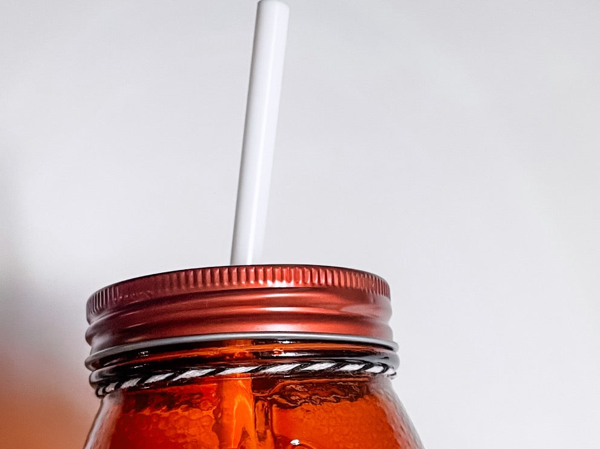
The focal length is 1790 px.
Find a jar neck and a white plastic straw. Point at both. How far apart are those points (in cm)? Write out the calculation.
Jar neck: at (239, 362), depth ≈ 40.0 cm
White plastic straw: at (259, 130), depth ≈ 42.7 cm
Gap in the image plane ≈ 5.7 cm
Depth gap = 42.7 − 40.0 = 2.7 cm
Distance = √(gap in the image plane² + depth gap²) = √(5.7² + 2.7²) = 6.3 cm
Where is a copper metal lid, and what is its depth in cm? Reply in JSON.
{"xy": [240, 308], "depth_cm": 39.4}
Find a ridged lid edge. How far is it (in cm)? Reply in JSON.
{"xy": [226, 281], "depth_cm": 39.2}
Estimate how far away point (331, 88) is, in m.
0.555
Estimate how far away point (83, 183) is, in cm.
53.2
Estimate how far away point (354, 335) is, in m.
0.408
